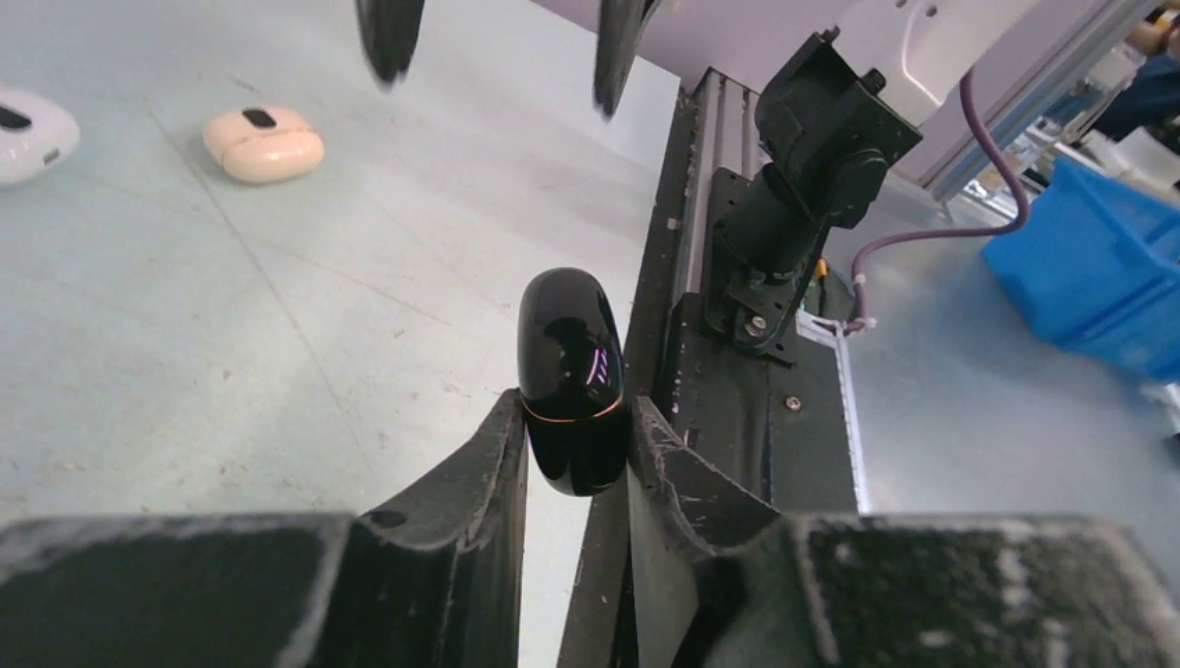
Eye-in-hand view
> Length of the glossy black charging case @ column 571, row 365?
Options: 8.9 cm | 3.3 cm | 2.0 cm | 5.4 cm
5.4 cm
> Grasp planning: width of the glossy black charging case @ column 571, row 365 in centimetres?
2.2 cm.
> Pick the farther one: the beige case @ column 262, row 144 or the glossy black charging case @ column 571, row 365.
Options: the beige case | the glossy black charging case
the beige case
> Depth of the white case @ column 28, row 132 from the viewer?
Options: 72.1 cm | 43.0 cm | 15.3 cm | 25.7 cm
25.7 cm
